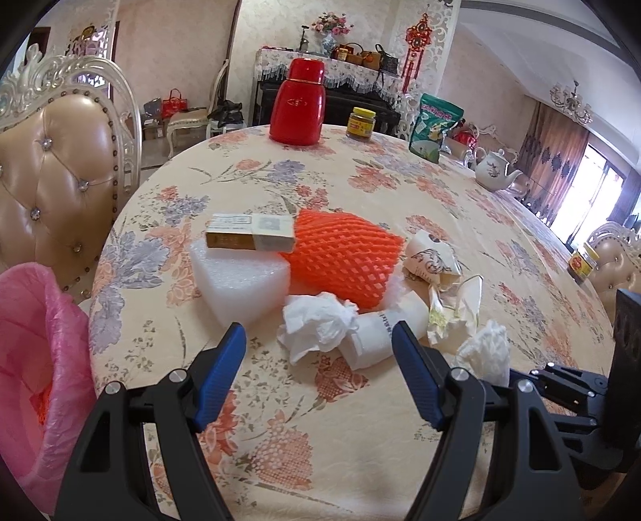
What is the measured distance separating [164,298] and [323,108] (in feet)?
1.913

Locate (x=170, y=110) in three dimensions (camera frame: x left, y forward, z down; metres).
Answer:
(2.118, 2.543, -2.177)

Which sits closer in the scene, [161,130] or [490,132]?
[161,130]

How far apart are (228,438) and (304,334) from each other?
0.092m

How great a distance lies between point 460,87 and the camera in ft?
8.936

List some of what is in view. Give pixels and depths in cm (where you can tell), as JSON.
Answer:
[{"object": "pink bin bag", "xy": [40, 353]}, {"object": "desk", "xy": [441, 209], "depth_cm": 46.4}, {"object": "crumpled tissue", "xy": [317, 325], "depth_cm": 16.2}]

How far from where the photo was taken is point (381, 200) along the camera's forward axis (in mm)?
427

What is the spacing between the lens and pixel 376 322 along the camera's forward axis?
0.184 meters

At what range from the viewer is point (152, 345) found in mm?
158

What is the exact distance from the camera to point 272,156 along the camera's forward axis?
1.601 ft

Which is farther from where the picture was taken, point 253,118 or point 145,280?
point 253,118

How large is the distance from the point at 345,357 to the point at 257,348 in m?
0.070

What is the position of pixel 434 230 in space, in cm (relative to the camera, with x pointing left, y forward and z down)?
(-19.8, 38.8, -5.7)

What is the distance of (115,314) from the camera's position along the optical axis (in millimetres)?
165

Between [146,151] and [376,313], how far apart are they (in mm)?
3497

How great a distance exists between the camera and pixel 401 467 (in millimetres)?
125

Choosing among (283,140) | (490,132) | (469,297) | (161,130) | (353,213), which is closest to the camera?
(469,297)

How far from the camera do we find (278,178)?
411mm
